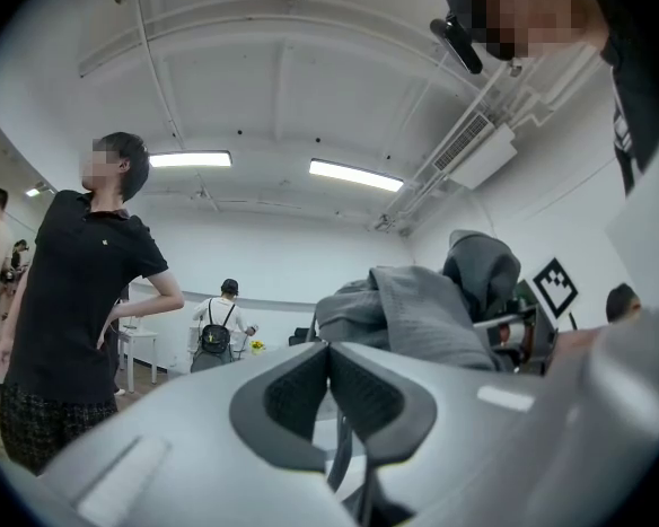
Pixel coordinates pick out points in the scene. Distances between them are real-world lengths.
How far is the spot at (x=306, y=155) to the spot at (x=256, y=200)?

1.12 m

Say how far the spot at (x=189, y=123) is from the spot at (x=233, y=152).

0.75 m

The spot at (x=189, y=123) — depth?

1.41 m

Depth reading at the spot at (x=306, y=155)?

1.99 m

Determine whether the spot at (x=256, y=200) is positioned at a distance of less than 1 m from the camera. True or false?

false

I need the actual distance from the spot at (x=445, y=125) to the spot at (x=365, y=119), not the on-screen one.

1.07 m

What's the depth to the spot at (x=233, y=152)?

1.91 m

